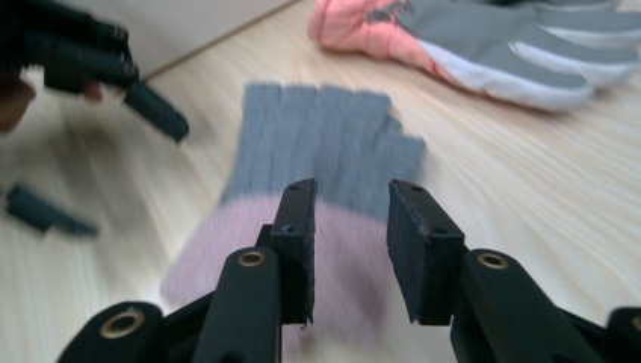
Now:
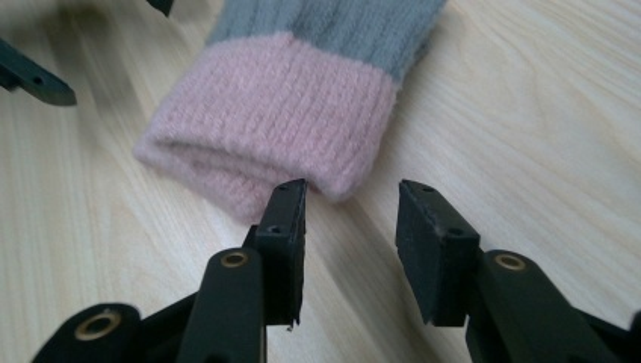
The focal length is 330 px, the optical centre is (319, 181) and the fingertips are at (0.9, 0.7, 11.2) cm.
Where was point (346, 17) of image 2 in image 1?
[349, 172]
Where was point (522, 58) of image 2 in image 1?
[485, 196]
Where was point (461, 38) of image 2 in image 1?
[438, 179]
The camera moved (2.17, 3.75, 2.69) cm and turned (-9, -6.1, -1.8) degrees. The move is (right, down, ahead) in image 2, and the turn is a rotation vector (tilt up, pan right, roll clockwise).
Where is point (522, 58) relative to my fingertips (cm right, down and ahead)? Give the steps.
Same point in image 1: (485, 196)
Lens distortion: small
Without the rotation = (485, 196) rotated by (9, 6.1, 1.8) degrees = (533, 149)
Parallax in y = 149 - 58 = 91 px
Pixels from centre = 149 - 181 = -32 px
Depth = (focal length * move down - pixels from centre * move ahead) / parallax = (330 * 3.75 - (-32) * 2.69) / 91 = (1237.5 - (-86.08)) / 91 = 1323.58 / 91 = 14.5 cm
Right of the camera = (x - centre x) * depth / focal length = (522 - 319) * 14.5 / 330 = 8.9 cm
Down from the camera = (y - centre y) * depth / focal length = (58 - 181) * 14.5 / 330 = -5.4 cm
From the fingertips = (right, down, depth) - fingertips = (8.9, -5.4, 14.5) - (0.9, 0.7, 11.2) = (8.0, -6.1, 3.3) cm
Between the fingers? no
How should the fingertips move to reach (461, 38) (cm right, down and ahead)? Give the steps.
Same point in image 1: (438, 179)
Lens distortion: small
Without the rotation = (438, 179) rotated by (9, 6.1, 1.8) degrees = (482, 130)
Parallax in y = 130 - 38 = 92 px
Pixels from centre = 130 - 181 = -51 px
Depth = (focal length * move down - pixels from centre * move ahead) / parallax = (330 * 3.75 - (-51) * 2.69) / 92 = (1237.5 - (-137.19)) / 92 = 1374.69 / 92 = 14.9 cm
Right of the camera = (x - centre x) * depth / focal length = (461 - 319) * 14.9 / 330 = 6.4 cm
Down from the camera = (y - centre y) * depth / focal length = (38 - 181) * 14.9 / 330 = -6.5 cm
From the fingertips = (right, down, depth) - fingertips = (6.4, -6.5, 14.9) - (0.9, 0.7, 11.2) = (5.5, -7.2, 3.7) cm
Between the fingers? no
